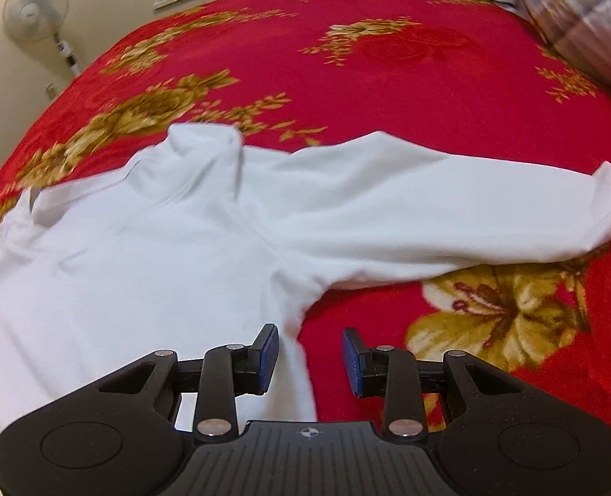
* **the surface at (148, 313) camera range:** 0.21 metres
* **lens-to-surface at (133, 24) distance:** 1.40 metres
* **the surface at (529, 355) observed depth:** 0.16 metres
* **the surface at (441, 89) camera distance:** 0.36 metres
* **farther from camera (the surface at (259, 145) vs the surface at (558, 276)):** the surface at (259, 145)
